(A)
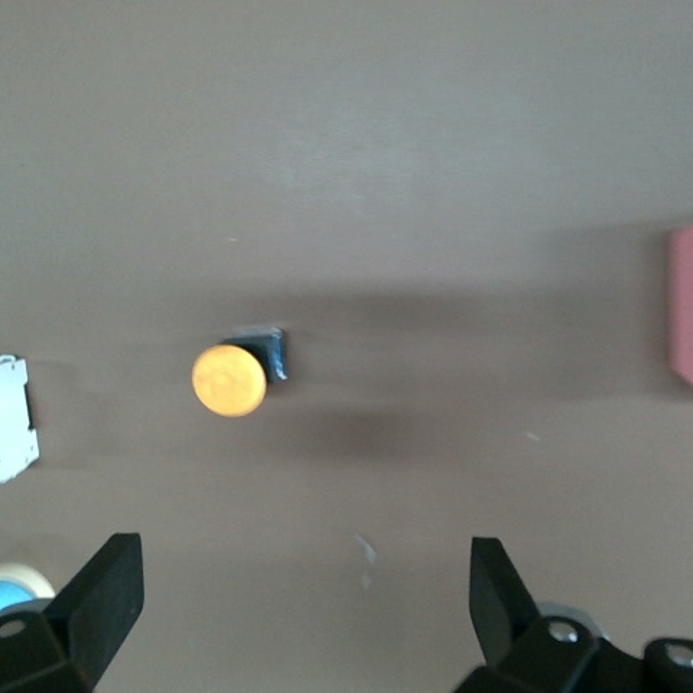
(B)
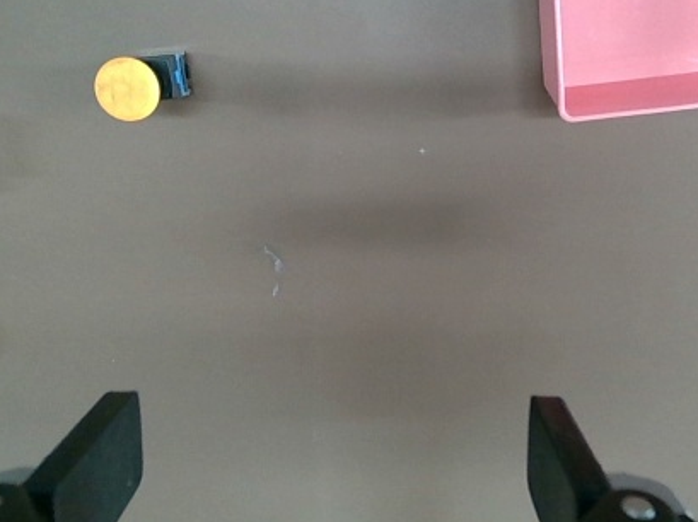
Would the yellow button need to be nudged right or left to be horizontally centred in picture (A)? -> right
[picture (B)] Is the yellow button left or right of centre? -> left
